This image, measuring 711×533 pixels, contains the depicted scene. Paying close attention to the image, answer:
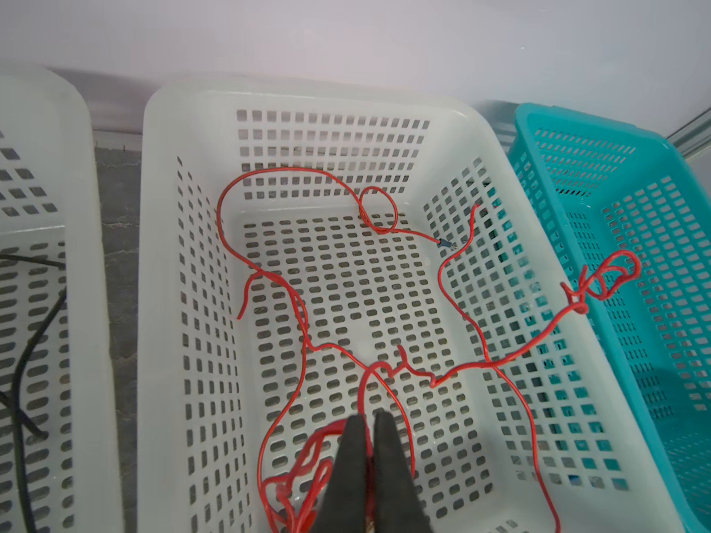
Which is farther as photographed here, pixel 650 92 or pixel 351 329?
pixel 650 92

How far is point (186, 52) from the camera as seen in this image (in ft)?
0.816

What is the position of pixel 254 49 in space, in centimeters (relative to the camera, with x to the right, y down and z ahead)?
(-8.6, -17.3, 25.5)

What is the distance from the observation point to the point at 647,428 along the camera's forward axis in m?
0.189

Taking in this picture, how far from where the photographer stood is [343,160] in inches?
10.84

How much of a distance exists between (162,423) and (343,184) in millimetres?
222

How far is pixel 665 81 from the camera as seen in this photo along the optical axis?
1.122 feet

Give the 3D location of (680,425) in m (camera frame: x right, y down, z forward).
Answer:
(0.350, 0.160, 0.315)

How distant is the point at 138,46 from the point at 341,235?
216 mm

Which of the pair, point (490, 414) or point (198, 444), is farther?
point (490, 414)

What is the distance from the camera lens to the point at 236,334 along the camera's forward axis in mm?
227

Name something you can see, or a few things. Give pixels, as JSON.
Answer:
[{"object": "black cable", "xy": [16, 391]}, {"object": "red cable", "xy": [433, 382]}]

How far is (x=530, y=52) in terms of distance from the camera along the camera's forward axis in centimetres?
29.2

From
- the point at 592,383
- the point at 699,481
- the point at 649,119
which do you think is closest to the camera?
the point at 592,383

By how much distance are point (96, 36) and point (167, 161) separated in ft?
0.503

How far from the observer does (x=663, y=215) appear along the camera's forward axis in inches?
14.33

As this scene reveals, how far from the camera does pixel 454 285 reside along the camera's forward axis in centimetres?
29.7

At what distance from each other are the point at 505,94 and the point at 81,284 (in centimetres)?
39.8
